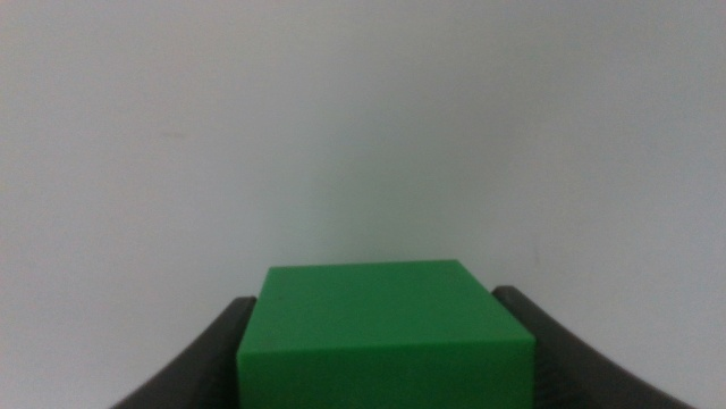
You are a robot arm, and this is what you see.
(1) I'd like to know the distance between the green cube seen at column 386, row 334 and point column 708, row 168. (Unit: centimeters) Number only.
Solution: 12.3
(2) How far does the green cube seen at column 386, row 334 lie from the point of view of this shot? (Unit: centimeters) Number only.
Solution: 9.6
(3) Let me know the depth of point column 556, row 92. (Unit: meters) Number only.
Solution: 0.149
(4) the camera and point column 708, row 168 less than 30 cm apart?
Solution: Yep.
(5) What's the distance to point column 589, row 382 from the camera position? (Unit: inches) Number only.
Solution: 3.1
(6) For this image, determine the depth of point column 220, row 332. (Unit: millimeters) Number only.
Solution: 98
